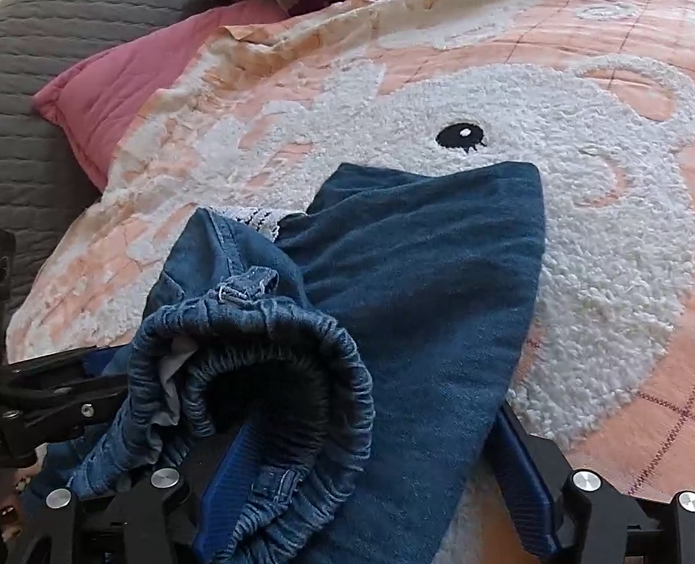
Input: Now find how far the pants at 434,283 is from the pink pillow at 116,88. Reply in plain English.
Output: They're about 68.7 cm apart.
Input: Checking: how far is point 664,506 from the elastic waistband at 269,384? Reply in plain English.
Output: It comes to 10.7 cm.
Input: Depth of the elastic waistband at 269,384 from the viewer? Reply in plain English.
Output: Looks like 10.5 cm.
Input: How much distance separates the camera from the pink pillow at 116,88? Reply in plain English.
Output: Maybe 53.0 cm.
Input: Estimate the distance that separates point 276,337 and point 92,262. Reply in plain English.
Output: About 41.4 cm apart.
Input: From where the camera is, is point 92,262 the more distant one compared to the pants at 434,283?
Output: yes
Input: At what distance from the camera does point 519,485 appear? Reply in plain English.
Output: About 7.3 cm.
